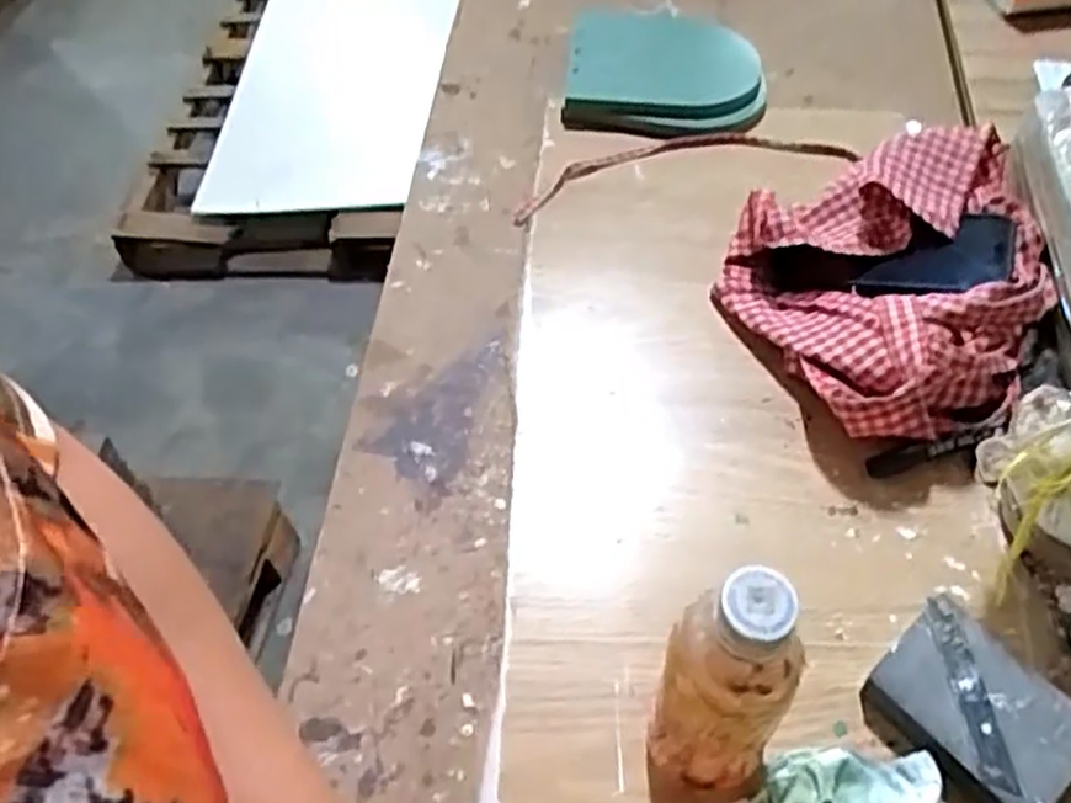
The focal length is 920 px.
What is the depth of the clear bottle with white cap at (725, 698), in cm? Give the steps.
Edge pixels: (756, 565), (702, 802)
Physical span ≈ 10.6 cm
Span in the image = √((756 - 702)² + (802 - 565)²) = 243 px
Depth = focal length × physical span / span in the image = 920 × 10.6 / 243 = 40.1 cm
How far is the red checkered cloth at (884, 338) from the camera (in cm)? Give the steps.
Edge pixels: (735, 321), (1027, 206)
Physical span ≈ 21.5 cm
Span in the image = √((1027 - 735)² + (321 - 206)²) = 314 px
Depth = focal length × physical span / span in the image = 920 × 21.5 / 314 = 63.0 cm
